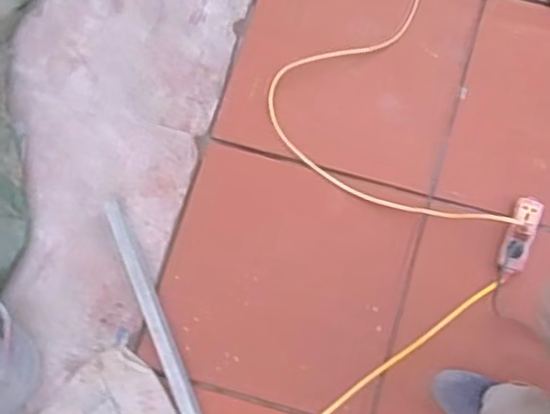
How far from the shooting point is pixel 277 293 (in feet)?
4.676

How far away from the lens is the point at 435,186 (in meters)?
1.451

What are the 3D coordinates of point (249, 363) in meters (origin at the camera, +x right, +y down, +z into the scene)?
(-0.051, 0.326, 1.397)

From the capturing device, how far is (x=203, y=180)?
1515 mm

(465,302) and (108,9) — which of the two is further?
(108,9)

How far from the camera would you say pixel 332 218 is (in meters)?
1.444

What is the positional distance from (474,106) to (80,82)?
0.907 m

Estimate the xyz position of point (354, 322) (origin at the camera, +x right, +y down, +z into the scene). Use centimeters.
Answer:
(17.0, 24.7, 139.8)

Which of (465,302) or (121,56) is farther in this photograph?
(121,56)

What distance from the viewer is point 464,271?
138.7cm

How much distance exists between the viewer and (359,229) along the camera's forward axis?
4.707 ft

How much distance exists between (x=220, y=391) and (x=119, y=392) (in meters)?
0.206

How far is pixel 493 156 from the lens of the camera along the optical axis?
146.0cm

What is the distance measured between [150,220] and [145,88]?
309 millimetres

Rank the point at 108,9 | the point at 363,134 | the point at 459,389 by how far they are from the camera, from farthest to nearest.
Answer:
1. the point at 108,9
2. the point at 363,134
3. the point at 459,389

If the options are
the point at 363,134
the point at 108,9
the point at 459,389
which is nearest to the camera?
the point at 459,389

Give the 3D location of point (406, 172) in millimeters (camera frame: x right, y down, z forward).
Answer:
(293, -78, 1461)

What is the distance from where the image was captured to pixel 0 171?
150.0 centimetres

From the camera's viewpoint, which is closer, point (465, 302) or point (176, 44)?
point (465, 302)

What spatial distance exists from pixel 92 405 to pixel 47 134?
617 mm

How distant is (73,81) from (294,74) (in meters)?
0.516

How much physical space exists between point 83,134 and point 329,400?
81.4 cm

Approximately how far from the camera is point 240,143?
59.81 inches
